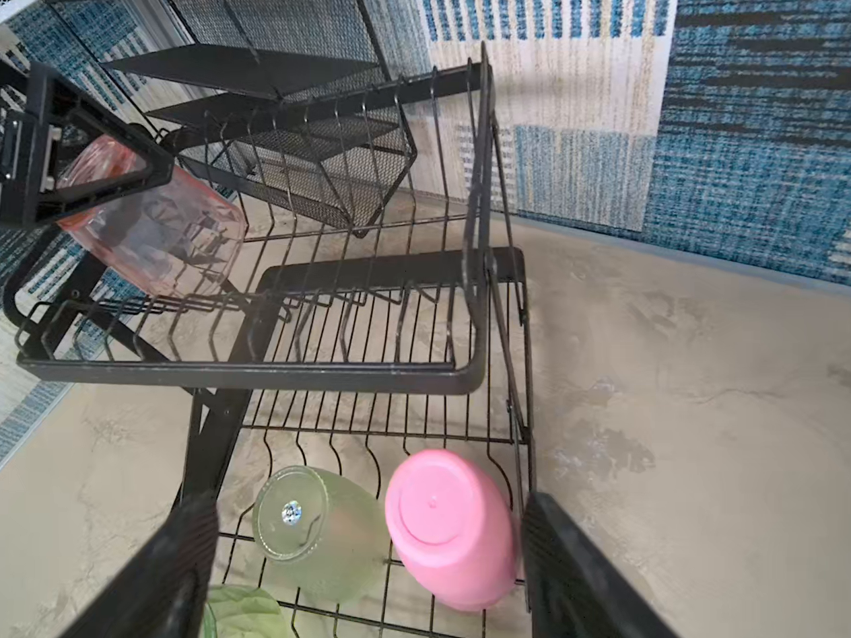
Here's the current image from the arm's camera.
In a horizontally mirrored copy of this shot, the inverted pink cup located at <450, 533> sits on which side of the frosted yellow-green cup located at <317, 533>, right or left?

Left

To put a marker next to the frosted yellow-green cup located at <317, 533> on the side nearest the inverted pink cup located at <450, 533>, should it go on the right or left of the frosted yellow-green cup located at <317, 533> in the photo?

Right

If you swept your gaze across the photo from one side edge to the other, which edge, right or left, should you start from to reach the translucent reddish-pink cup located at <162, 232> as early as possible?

Left

